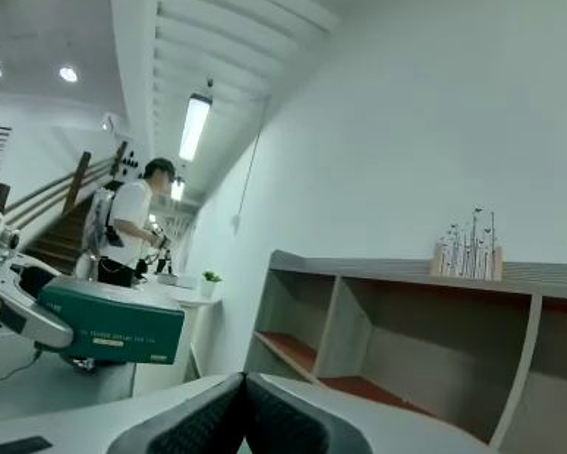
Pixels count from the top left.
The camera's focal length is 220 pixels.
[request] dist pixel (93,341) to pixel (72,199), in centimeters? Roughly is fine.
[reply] About 466 cm.
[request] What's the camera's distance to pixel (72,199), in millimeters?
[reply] About 3023 mm.
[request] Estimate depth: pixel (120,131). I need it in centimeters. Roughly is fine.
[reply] About 437 cm.
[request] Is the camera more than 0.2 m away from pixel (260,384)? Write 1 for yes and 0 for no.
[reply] 0
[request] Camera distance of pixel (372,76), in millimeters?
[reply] About 735 mm.
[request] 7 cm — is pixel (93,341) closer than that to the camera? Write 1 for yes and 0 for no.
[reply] 0
